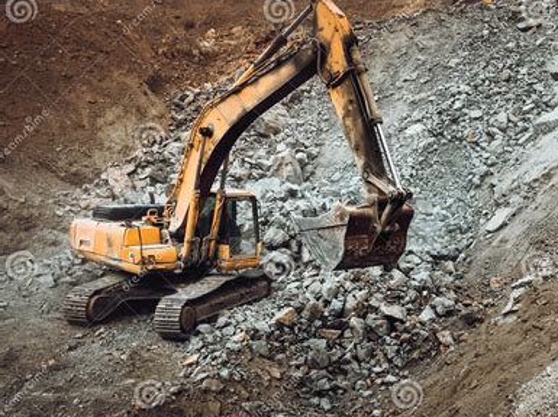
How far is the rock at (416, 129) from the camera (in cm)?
1264.1
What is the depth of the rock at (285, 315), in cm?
813.3
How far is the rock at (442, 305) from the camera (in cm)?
837.5
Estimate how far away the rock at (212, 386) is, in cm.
718.8
